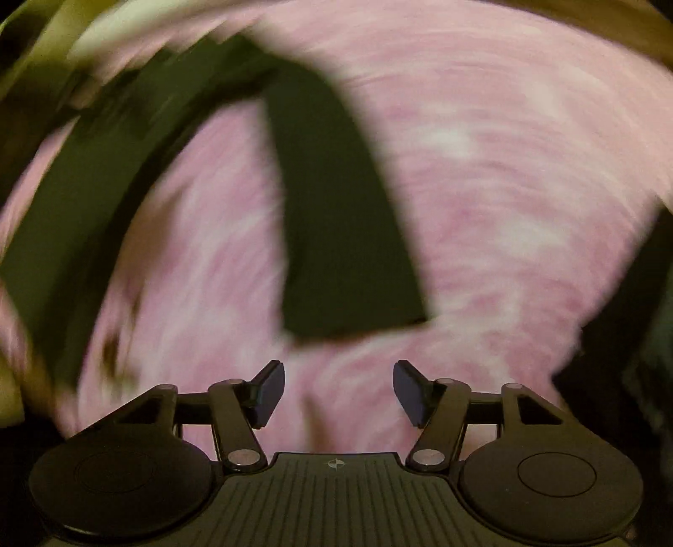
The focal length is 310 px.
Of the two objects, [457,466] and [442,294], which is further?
[442,294]

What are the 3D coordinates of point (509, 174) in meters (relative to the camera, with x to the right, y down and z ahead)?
(0.173, -0.109, 0.242)

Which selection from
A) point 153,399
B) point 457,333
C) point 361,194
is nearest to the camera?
point 153,399

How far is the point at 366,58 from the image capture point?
351mm

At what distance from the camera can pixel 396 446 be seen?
0.191 meters

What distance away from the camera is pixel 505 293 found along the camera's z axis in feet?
0.686

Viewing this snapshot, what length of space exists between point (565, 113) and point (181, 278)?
0.490 m

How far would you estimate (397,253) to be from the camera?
0.241 meters

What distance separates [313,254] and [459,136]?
198 millimetres

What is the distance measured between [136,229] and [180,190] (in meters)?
0.075

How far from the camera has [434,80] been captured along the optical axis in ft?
1.008

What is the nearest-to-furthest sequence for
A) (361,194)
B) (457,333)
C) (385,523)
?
1. (385,523)
2. (457,333)
3. (361,194)

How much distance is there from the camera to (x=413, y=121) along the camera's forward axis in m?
0.290

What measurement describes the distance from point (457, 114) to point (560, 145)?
0.409 feet

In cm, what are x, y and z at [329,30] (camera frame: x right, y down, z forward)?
(0.3, -45.7, 40.1)

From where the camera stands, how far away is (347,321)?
231 mm

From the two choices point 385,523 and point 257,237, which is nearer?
point 385,523

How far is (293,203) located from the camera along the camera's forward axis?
0.280 m

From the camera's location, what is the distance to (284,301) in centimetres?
24.8

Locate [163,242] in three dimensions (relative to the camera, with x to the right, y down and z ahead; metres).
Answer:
(-0.182, -0.052, 0.306)

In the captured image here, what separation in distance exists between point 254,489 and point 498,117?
14.99 inches

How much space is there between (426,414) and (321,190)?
0.234 metres

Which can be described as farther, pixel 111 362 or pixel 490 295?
pixel 111 362
